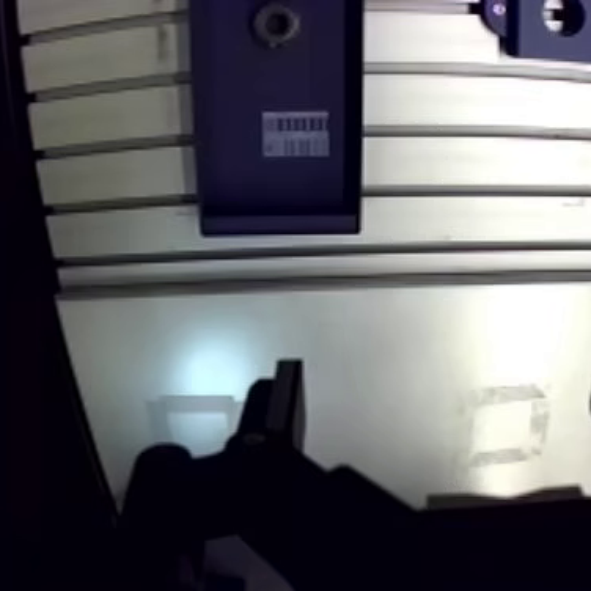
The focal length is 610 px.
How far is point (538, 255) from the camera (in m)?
0.514
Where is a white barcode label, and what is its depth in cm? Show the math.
Position in the image: (296, 139)
Edges: (263, 134), (329, 134)
Size in the image = 329 − 263 = 66 px
Real size ≈ 5.1 cm
Depth = focal length × real size / size in the image = 610 × 5.1 / 66 = 47.1 cm
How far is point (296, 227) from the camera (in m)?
0.463
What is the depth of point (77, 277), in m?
0.505
